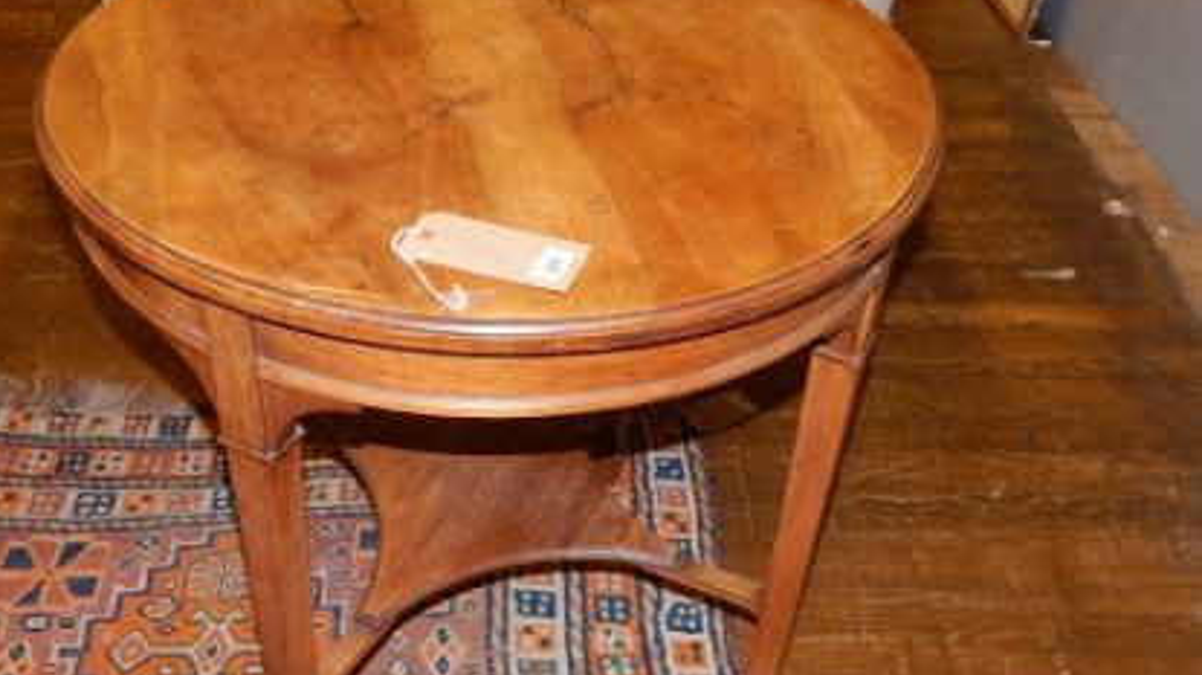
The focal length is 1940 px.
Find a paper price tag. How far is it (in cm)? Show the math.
Position in the image: (493, 250)
Edge pixels: (401, 236), (583, 265)
Apparent span = sqrt((583 - 401)^2 + (265 - 236)^2) = 184 px
True span: about 11.3 cm
Distance from the camera = focal length * true span / apparent span = 1940 * 11.3 / 184 = 119.1 cm
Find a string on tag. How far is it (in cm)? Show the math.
Position in the image: (424, 279)
Edge pixels: (392, 239), (461, 308)
Apparent span = sqrt((461 - 392)^2 + (308 - 239)^2) = 98 px
True span: about 5.8 cm
Distance from the camera = focal length * true span / apparent span = 1940 * 5.8 / 98 = 114.8 cm
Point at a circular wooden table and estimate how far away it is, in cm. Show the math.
Position in the image: (514, 131)
Edge pixels: (97, 253), (922, 201)
Apparent span = sqrt((922 - 97)^2 + (253 - 201)^2) = 827 px
True span: about 55.8 cm
Distance from the camera = focal length * true span / apparent span = 1940 * 55.8 / 827 = 130.9 cm
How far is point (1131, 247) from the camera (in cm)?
231.4
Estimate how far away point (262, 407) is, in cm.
122.3
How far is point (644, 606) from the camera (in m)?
1.75
